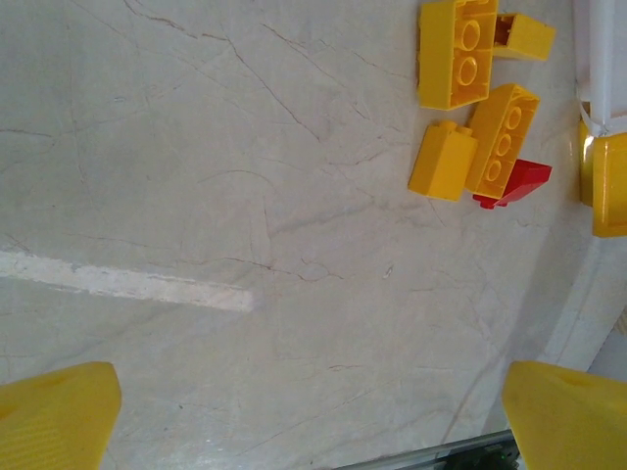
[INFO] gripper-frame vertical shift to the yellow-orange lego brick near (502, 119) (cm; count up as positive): 3.7
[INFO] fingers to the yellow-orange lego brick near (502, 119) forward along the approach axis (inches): 6.1
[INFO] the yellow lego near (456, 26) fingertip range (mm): 172
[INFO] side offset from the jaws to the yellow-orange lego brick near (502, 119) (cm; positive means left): -10.9
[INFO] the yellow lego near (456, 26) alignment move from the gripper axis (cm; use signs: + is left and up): (-6.9, 8.2)
